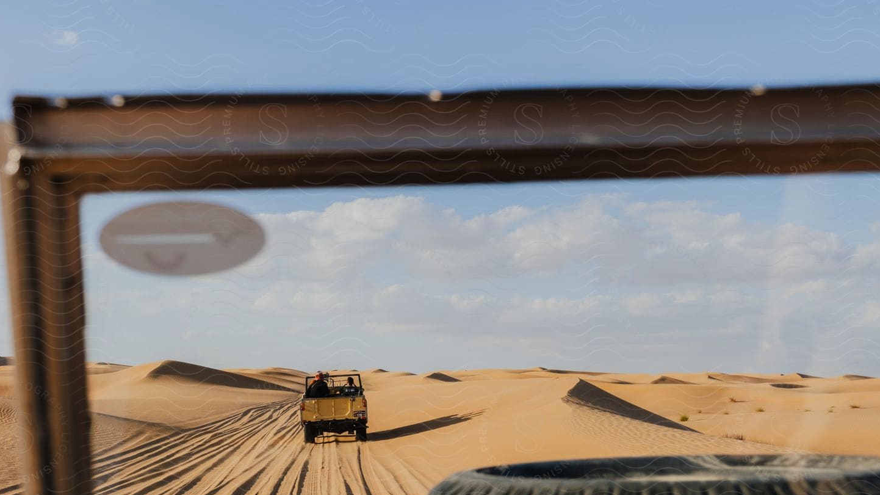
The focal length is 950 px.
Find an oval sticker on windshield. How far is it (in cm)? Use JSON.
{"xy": [183, 239], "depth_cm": 87.9}
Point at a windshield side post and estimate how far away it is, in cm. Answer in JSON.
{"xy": [49, 393], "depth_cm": 87.4}
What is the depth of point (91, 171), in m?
0.820
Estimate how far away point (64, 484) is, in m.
0.871
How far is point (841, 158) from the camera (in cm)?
83.4
